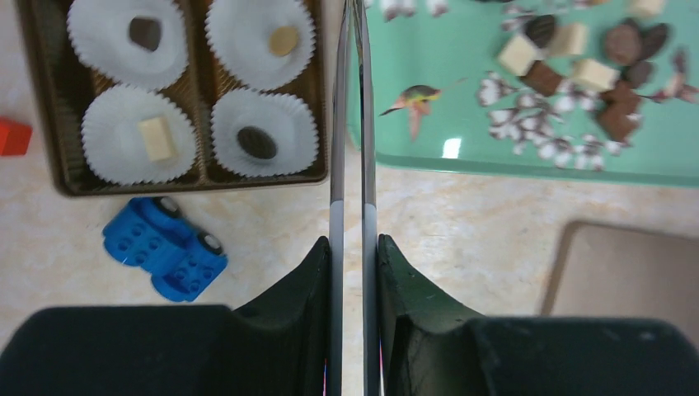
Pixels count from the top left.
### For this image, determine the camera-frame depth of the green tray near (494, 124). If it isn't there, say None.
33.9 cm

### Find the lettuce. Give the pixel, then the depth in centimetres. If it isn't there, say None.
None

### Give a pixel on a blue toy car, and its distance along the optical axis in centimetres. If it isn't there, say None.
(165, 248), 28.6 cm

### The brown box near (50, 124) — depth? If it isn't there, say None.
24.4 cm

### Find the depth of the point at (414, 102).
32.5 cm

